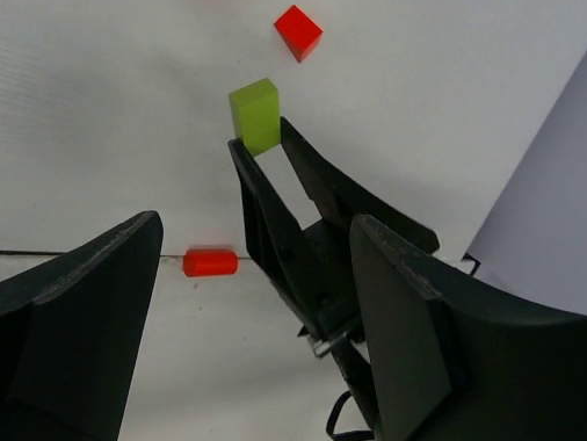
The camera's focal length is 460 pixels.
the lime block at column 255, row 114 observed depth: 25 cm
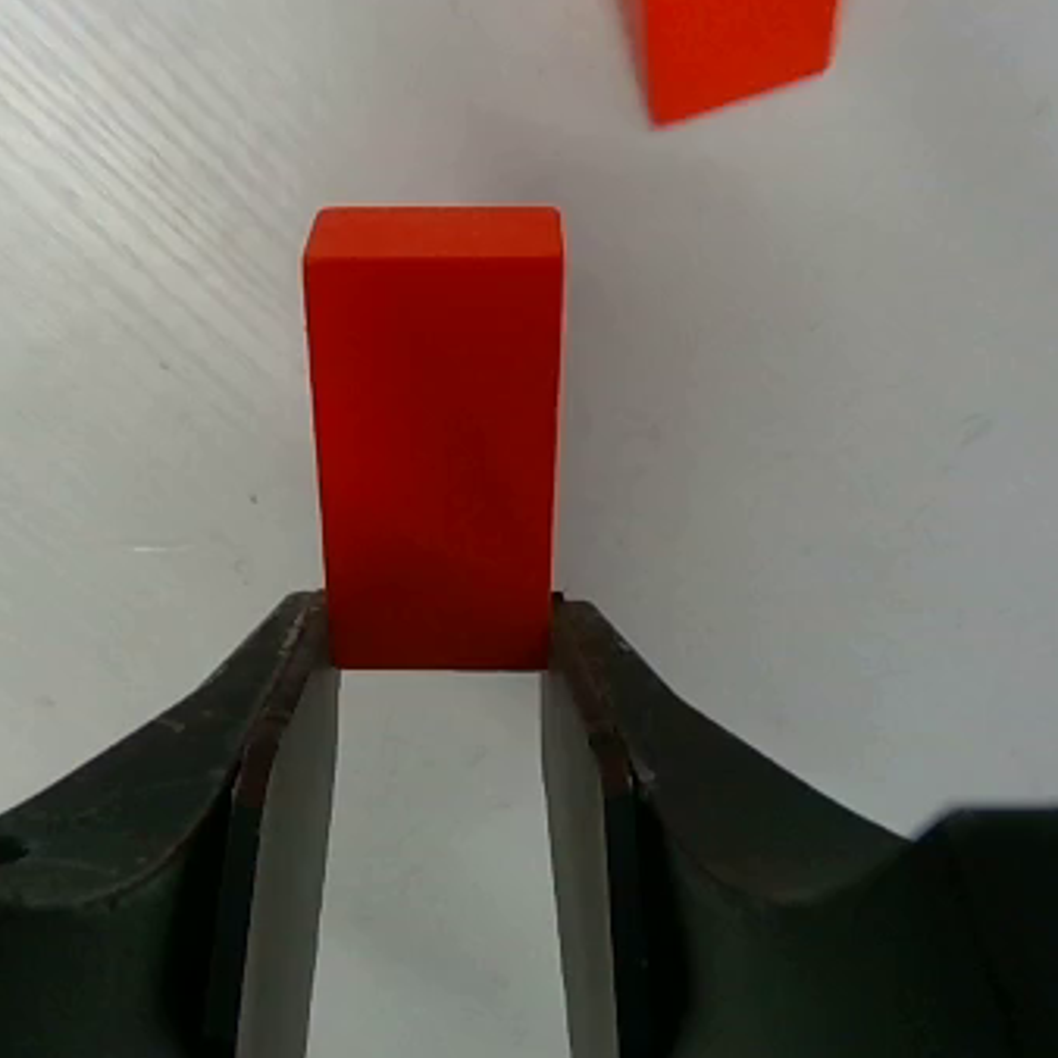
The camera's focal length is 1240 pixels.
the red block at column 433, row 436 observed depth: 12 cm
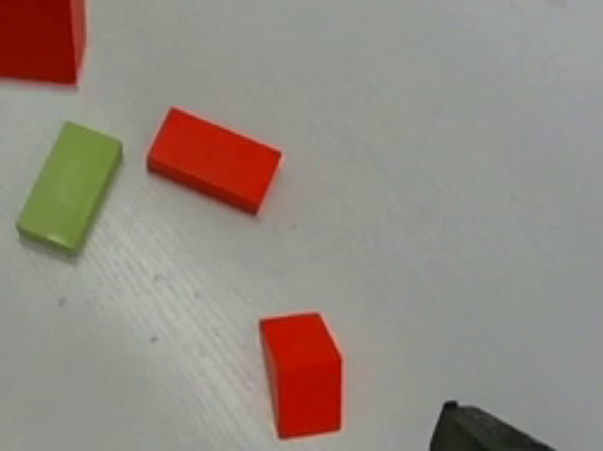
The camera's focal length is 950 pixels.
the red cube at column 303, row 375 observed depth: 35 cm
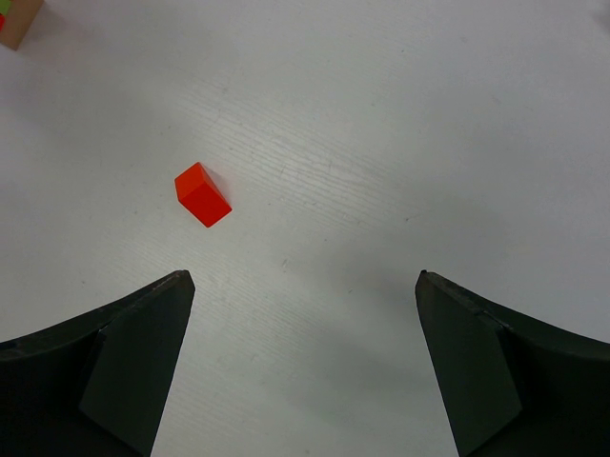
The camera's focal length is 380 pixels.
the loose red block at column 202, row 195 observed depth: 28 cm
